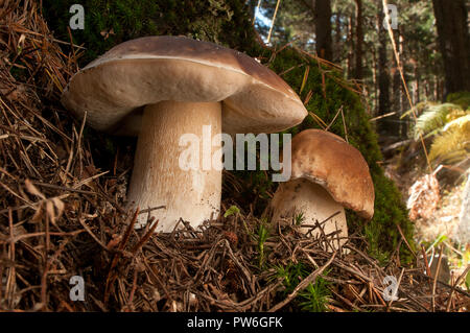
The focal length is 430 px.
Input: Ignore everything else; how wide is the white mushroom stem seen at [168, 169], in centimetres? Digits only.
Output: 5.8
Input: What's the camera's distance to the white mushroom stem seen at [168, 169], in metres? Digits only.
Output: 0.279
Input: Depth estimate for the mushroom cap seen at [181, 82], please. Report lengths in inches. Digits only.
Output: 9.3
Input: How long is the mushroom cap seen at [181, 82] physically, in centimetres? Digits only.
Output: 13.1
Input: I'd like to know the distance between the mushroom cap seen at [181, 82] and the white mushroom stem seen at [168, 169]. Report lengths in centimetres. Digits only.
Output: 6.6
